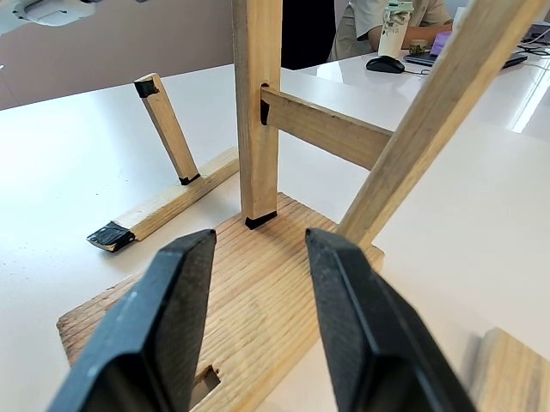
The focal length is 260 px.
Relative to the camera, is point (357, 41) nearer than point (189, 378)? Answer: No
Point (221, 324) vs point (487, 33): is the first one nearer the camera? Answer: No
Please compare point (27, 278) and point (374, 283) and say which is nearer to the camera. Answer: point (374, 283)
